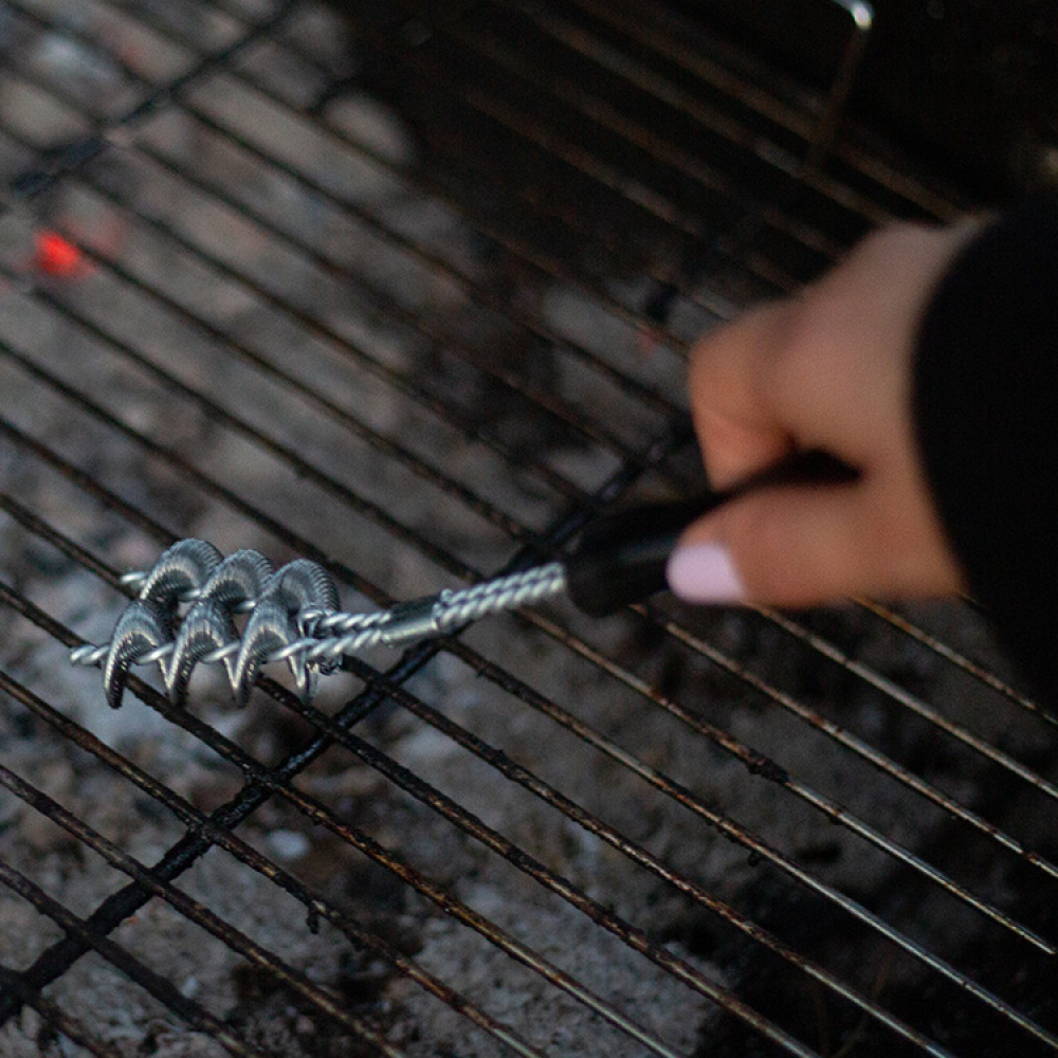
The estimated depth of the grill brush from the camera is 42 cm.
